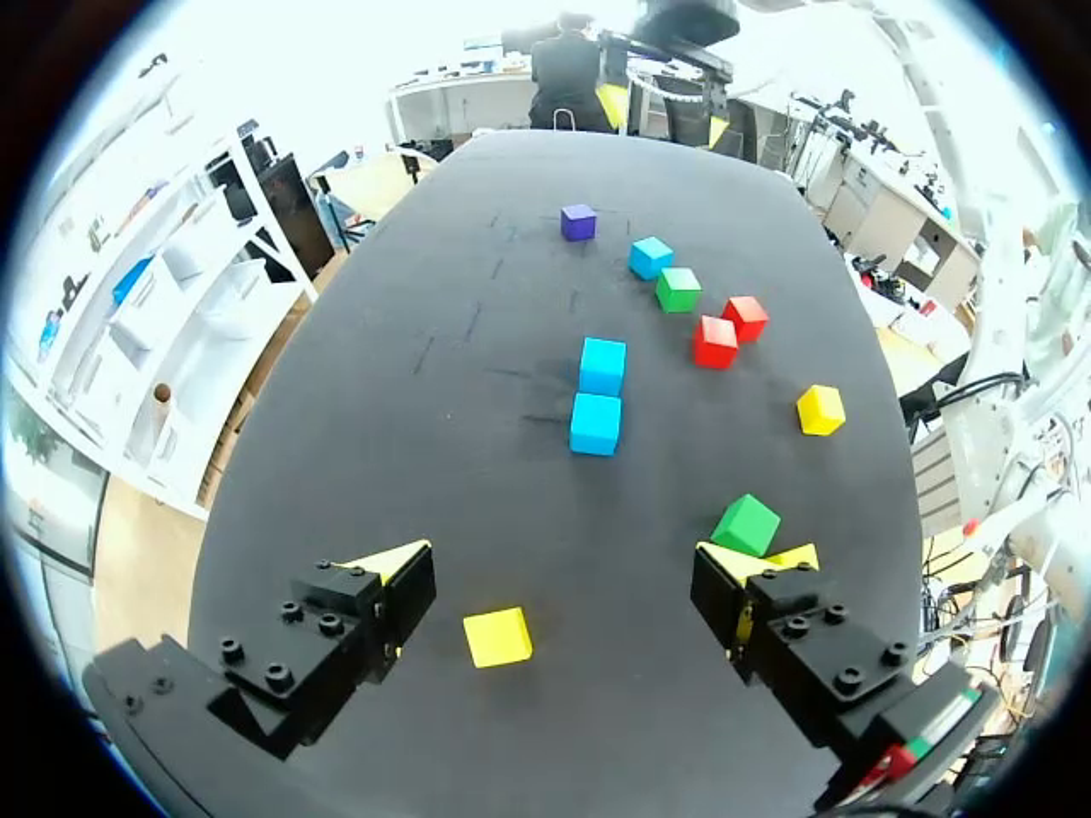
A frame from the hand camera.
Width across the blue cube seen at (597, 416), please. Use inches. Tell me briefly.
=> The blue cube seen at (597, 416) is roughly 1.2 inches across.
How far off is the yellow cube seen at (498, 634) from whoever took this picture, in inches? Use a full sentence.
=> In camera coordinates, the yellow cube seen at (498, 634) has a depth of 6.5 inches.
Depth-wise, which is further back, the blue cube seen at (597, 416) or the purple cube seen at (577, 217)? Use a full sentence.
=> Of the blue cube seen at (597, 416) and the purple cube seen at (577, 217), the camera is farther from the purple cube.
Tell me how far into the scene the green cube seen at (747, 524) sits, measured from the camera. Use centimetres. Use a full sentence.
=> In this image, the depth of the green cube seen at (747, 524) is roughly 19.3 centimetres.
